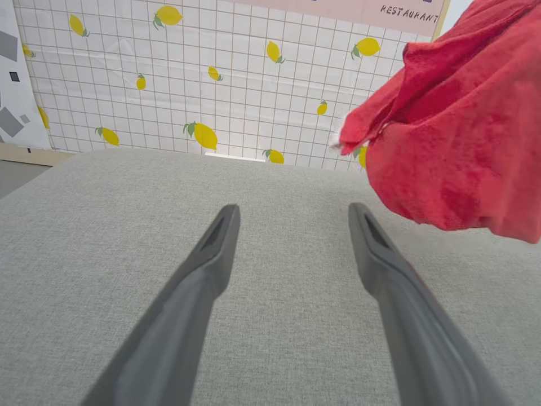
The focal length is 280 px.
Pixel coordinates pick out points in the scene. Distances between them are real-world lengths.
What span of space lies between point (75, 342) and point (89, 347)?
11mm

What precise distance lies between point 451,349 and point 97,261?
27.7cm

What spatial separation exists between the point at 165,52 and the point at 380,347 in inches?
36.35

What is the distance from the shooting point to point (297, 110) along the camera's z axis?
2.925 feet

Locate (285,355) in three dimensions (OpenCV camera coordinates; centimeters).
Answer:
(1.1, 10.9, 19.9)

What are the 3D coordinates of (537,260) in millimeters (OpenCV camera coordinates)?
(323, 70, 309)

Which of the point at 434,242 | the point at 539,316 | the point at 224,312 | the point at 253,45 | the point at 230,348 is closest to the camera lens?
the point at 230,348

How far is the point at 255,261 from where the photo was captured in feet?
0.868

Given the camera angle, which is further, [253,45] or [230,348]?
[253,45]

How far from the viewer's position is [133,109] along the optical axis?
3.011ft

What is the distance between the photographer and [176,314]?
66 millimetres

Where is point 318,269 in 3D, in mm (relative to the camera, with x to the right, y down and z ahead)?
(46, 63, 263)

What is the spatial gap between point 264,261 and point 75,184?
27.9 centimetres

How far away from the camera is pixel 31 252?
25.6cm

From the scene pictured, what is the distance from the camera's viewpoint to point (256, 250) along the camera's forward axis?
10.91 inches

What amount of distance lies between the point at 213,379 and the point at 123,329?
0.248 ft

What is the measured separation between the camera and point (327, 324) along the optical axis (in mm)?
219

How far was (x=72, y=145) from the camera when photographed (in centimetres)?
100.1

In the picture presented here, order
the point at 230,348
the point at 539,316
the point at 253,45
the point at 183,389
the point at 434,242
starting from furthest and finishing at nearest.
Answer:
1. the point at 253,45
2. the point at 434,242
3. the point at 539,316
4. the point at 230,348
5. the point at 183,389

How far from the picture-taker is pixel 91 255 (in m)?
0.257

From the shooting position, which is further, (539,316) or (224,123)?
(224,123)

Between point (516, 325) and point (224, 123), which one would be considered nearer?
point (516, 325)

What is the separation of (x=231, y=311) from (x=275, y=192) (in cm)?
18.9
